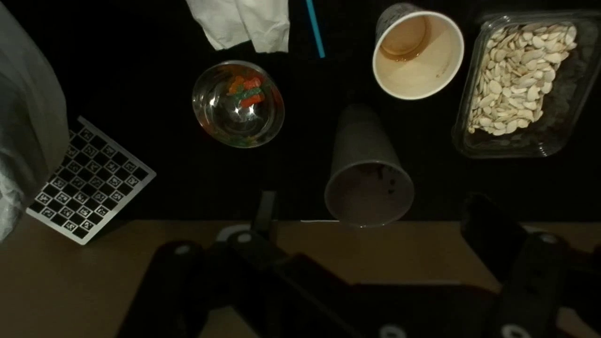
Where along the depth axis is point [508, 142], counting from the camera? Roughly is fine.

48cm

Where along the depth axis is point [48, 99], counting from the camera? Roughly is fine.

29cm

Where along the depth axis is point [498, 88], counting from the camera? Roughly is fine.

45cm

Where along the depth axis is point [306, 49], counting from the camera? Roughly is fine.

46cm

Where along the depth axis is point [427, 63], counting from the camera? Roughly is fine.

41cm

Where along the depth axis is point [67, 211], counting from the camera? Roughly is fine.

60cm

